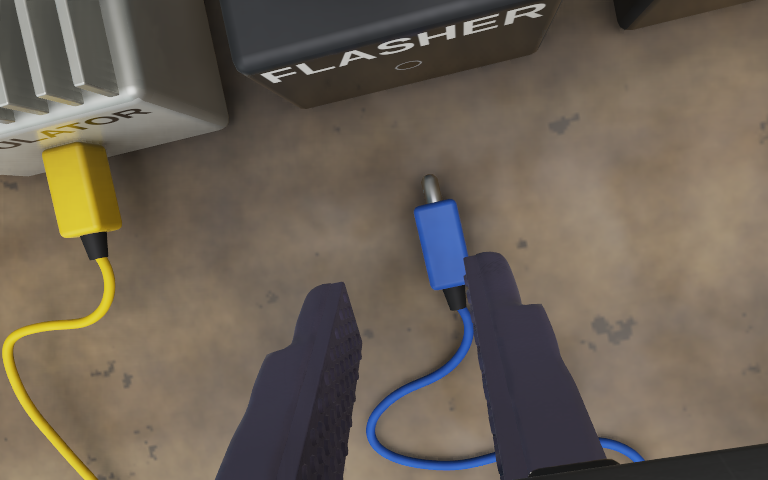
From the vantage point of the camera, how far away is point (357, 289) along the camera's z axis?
0.202 meters

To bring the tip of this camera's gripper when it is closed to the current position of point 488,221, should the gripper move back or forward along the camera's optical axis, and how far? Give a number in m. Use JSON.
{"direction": "forward", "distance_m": 0.043}

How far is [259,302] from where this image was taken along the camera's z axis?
0.207m

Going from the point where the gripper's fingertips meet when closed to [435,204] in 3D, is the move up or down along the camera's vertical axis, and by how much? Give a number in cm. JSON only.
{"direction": "up", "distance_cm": 2.7}

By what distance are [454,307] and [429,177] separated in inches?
1.70

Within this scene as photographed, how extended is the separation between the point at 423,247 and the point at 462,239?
0.013 m

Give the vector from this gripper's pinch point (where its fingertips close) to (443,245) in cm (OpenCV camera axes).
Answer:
(1.2, -1.4, 3.2)

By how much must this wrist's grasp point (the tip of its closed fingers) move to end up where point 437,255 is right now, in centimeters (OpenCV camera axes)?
(1.0, -1.1, 3.2)

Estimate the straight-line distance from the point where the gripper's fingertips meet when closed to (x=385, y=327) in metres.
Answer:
0.052

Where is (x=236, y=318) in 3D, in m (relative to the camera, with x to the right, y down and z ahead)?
(-0.054, 0.029, 0.209)

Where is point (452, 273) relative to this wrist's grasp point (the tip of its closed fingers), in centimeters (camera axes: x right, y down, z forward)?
(1.5, -0.5, 3.2)

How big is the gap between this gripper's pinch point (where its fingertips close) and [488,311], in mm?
36

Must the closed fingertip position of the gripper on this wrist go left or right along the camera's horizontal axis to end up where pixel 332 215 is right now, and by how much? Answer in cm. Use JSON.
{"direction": "left", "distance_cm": 2.5}

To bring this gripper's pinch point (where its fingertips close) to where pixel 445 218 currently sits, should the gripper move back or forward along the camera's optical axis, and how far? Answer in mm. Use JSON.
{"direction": "forward", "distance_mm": 31}

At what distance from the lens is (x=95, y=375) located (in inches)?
8.58

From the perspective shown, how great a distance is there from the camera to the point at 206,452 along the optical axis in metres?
0.214

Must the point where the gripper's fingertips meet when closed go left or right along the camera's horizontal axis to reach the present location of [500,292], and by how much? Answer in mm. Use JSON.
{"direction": "right", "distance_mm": 18}

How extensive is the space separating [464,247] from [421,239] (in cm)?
1.4

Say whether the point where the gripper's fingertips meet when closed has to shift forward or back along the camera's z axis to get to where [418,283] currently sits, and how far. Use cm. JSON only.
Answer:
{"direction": "forward", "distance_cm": 4.7}

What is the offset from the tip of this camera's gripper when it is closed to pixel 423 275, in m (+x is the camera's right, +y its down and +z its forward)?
(0.007, -0.004, 0.047)
